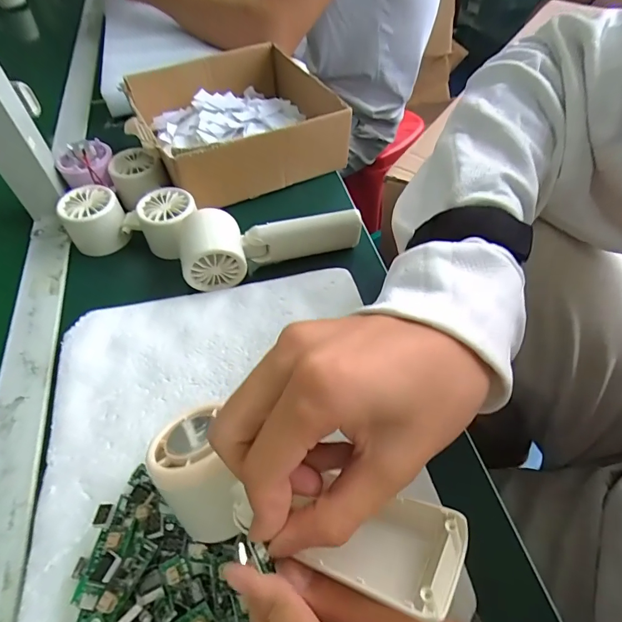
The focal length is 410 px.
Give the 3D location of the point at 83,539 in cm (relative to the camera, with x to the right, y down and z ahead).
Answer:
(-13.9, 13.9, 25.0)

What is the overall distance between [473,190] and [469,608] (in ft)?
0.756

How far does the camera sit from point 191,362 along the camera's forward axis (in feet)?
1.060

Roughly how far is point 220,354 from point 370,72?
0.682 m

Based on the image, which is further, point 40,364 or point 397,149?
point 397,149

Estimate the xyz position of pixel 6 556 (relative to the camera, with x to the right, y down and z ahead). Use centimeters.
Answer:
(-18.8, 15.2, 25.5)

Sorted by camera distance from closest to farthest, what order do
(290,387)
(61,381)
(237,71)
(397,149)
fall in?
1. (290,387)
2. (61,381)
3. (237,71)
4. (397,149)

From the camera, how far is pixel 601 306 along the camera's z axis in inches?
11.51

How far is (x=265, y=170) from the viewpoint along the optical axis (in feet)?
1.425

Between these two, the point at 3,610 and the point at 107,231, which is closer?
the point at 3,610

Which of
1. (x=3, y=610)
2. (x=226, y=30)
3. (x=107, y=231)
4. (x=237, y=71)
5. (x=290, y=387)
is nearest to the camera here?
(x=290, y=387)

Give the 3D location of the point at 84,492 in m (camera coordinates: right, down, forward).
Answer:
(-0.147, 0.118, 0.267)

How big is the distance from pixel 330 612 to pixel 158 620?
0.100 meters

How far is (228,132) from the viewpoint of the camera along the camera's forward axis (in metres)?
0.475

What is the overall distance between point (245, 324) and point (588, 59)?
28.4 cm

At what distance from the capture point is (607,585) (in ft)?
1.092

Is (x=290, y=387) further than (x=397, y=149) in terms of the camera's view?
No

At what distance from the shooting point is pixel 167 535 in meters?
0.237

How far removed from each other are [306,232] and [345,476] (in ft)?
0.832

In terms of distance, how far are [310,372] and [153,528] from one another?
6.42 inches

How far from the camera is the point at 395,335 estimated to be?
16.7 cm

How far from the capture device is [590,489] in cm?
36.4

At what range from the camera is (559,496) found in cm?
37.5
